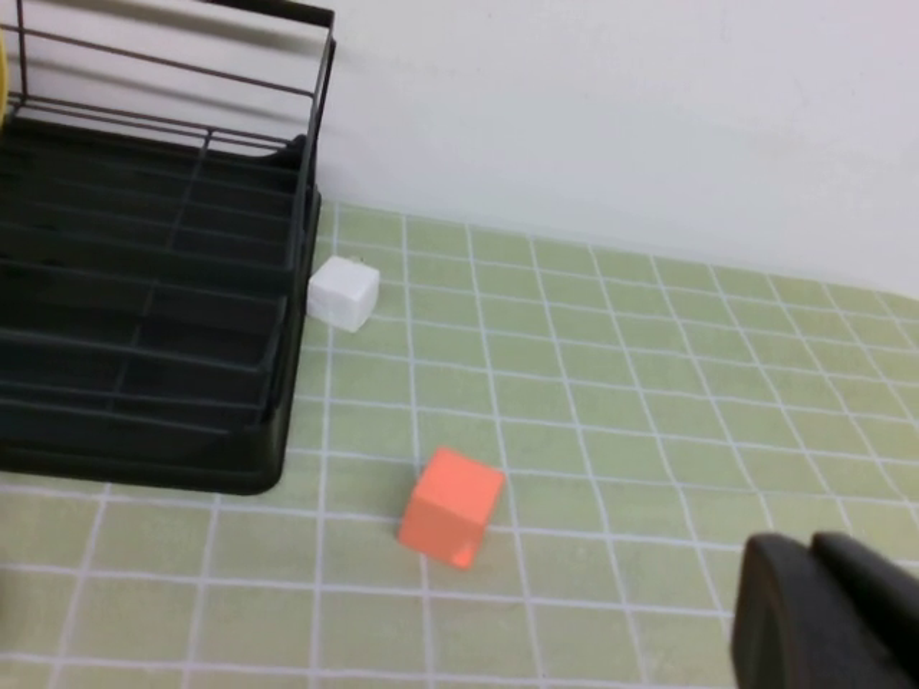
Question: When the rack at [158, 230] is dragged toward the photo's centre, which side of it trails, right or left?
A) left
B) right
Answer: A)

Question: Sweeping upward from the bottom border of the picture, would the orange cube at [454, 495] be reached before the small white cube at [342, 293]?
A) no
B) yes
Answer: B)

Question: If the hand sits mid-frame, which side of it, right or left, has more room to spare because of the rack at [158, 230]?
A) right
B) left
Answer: A)

